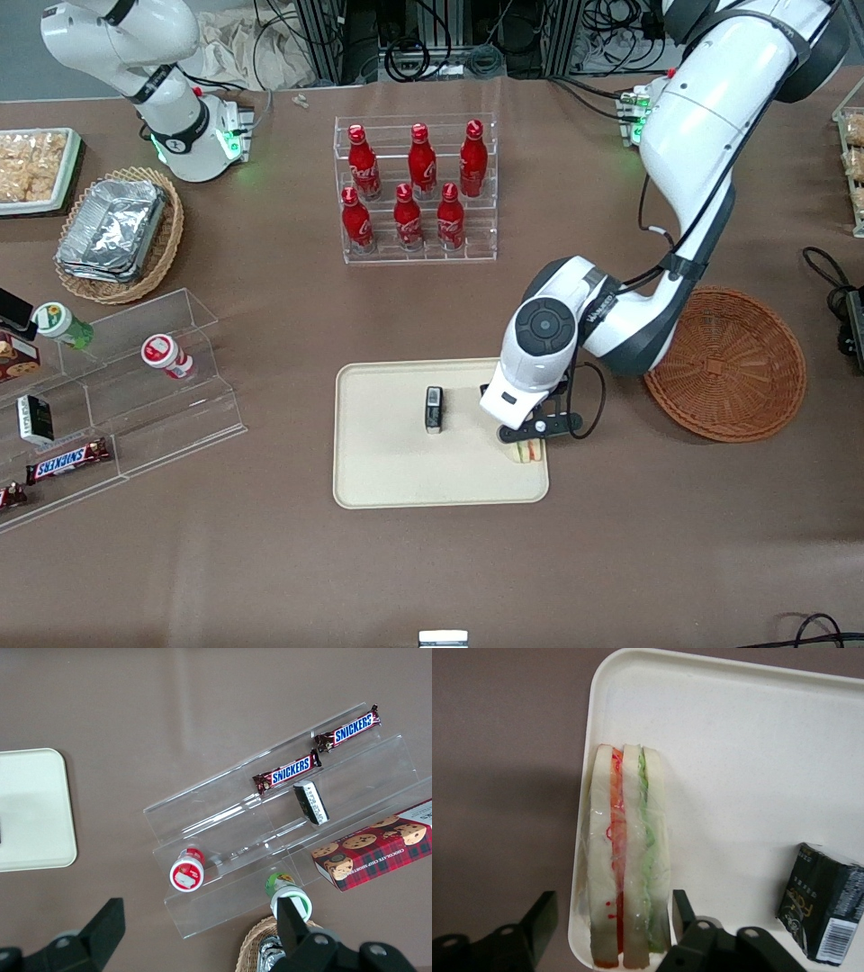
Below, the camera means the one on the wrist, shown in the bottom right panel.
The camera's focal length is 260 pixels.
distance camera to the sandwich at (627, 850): 14.5 centimetres
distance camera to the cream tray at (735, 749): 21.1 centimetres
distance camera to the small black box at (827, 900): 17.6 centimetres
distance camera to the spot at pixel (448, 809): 22.3 centimetres
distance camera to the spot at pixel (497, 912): 23.7 centimetres
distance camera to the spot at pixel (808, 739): 20.9 centimetres
